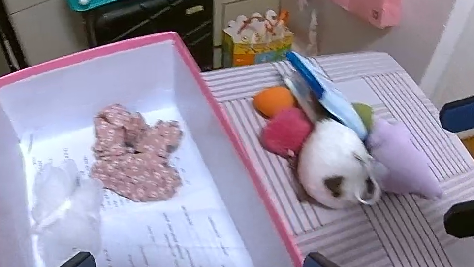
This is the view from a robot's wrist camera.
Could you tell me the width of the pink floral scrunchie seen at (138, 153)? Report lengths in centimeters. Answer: 8.2 cm
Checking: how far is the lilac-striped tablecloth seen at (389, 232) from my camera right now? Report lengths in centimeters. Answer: 34.6 cm
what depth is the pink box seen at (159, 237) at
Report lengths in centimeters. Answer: 34.7 cm
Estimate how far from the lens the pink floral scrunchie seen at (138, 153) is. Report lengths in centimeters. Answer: 37.3 cm
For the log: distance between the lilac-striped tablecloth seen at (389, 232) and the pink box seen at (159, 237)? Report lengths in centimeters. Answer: 23.9 cm
